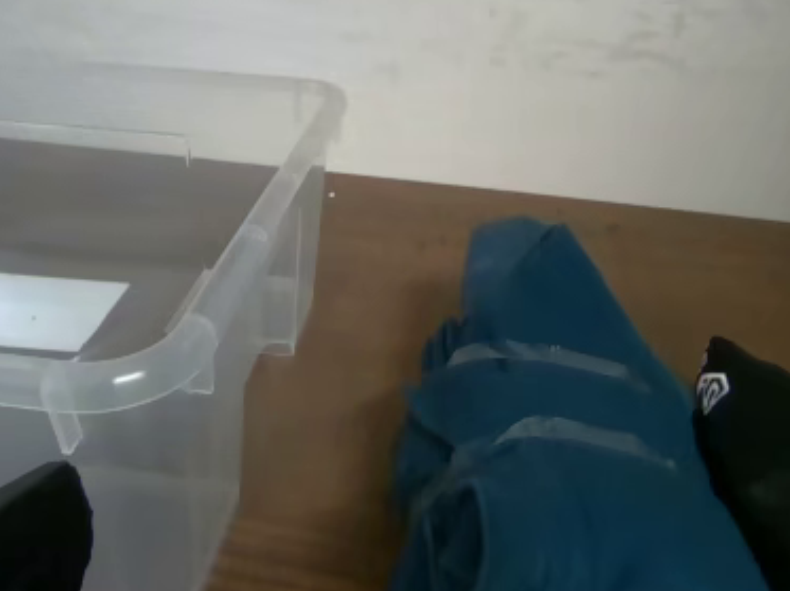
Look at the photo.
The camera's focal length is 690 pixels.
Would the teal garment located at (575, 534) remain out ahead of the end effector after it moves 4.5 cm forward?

Yes

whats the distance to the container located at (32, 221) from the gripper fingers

Approximately 44.5 cm

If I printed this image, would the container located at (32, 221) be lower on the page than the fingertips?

No

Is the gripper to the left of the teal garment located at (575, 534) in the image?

Yes

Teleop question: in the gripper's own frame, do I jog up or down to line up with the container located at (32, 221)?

Down

